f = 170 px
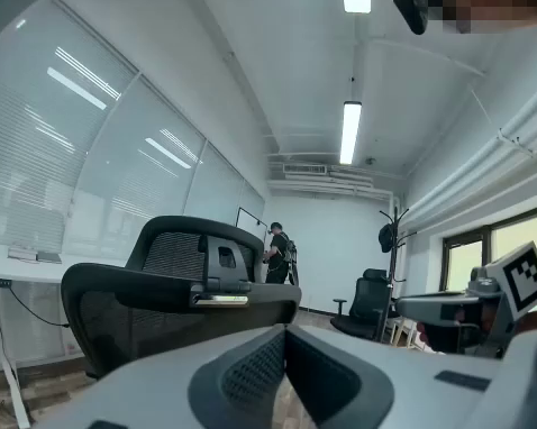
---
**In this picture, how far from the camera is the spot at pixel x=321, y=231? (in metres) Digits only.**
3.47

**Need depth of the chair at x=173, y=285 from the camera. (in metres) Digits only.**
0.22

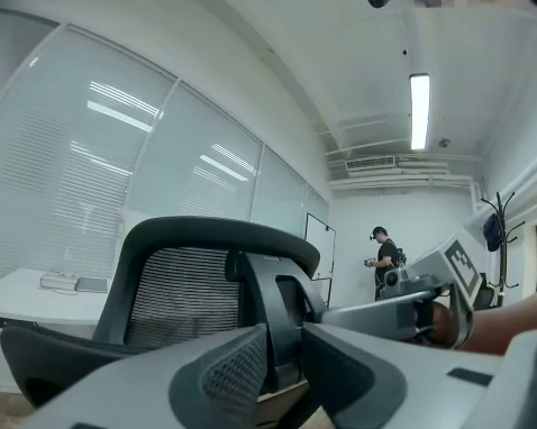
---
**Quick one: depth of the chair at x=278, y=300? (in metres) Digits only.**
0.11

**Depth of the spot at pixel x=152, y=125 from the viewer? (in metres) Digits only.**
1.08

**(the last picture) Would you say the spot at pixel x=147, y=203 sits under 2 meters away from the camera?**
Yes

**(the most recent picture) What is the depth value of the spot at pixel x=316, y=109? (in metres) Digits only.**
2.50

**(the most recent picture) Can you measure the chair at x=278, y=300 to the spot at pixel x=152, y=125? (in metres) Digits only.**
1.48

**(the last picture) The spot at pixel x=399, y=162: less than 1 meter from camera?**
No

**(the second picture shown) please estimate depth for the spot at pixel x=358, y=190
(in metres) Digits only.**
3.25

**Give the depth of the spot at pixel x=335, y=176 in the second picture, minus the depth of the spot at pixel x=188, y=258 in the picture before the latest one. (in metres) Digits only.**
3.14

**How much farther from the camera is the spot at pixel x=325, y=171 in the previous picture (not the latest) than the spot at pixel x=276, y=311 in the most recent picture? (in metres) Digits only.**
3.07

